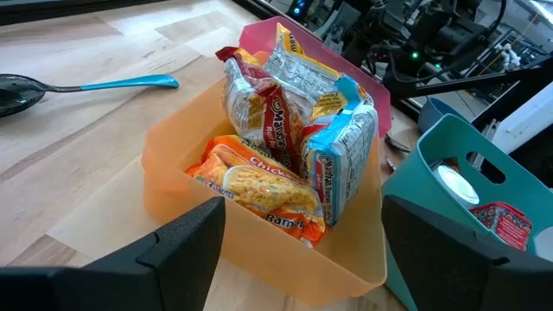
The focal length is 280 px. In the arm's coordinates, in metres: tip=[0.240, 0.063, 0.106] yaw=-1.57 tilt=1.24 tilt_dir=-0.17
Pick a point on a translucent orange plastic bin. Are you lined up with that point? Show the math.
Translucent orange plastic bin: at (260, 251)
Where the gripper would land, going straight down: below the picture
Gap right in the picture ≈ 0.021 m
Gap up in the picture ≈ 0.034 m
Picture right, in the arm's axes = (cos(yaw), sin(yaw)) = (cos(-1.57), sin(-1.57)) = (0.001, -1.000)
Picture up, in the arm's axes = (-sin(yaw), cos(yaw)) = (1.000, 0.001)
Move = gap right × picture right + gap up × picture up = 0.021 × (0.001, -1.000) + 0.034 × (1.000, 0.001) = (0.034, -0.021) m
Target = tip + move = (0.240, 0.063) + (0.034, -0.021) = (0.274, 0.042) m
Distance to move = √(0.034² + (-0.021)²) = 0.040 m
Lined up (within 0.02 m)? 0.040 ≥ 0.02, so no
